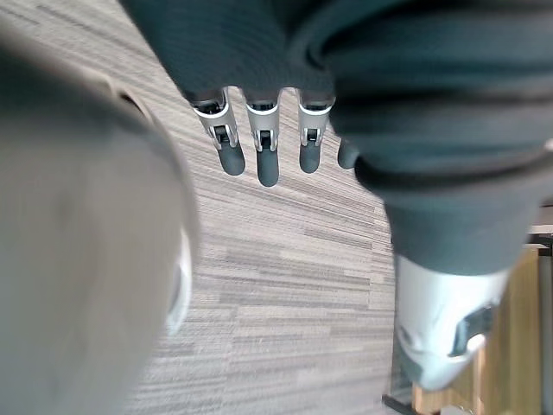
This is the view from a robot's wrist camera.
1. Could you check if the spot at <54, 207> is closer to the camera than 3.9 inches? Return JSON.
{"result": false}
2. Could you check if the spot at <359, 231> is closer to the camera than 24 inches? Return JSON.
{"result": false}
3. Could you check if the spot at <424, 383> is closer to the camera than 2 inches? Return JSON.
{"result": false}
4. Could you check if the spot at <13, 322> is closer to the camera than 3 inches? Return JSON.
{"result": false}
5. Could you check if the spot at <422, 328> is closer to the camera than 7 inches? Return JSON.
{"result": true}
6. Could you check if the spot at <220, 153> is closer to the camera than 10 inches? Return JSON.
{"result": true}
